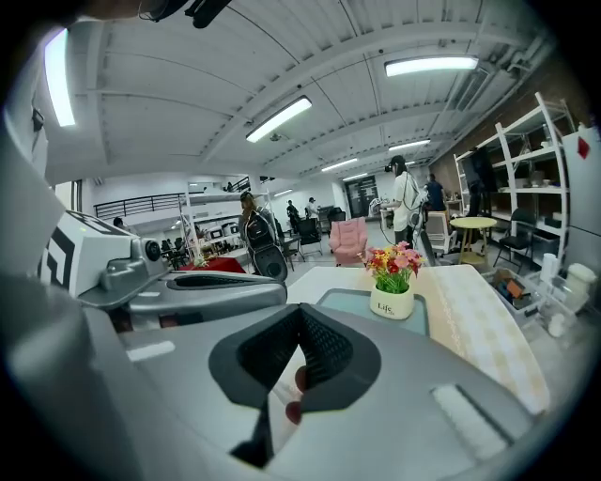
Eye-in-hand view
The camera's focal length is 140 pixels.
From the viewpoint of this photo, the surface at (393, 296) is 31 cm away.
From the lens, the surface at (315, 231) is about 368 cm away.
Weighing the surface at (313, 135) against the surface at (366, 154) for camera distance, the nearer is the surface at (313, 135).
The surface at (303, 118) sits 224 cm from the camera.
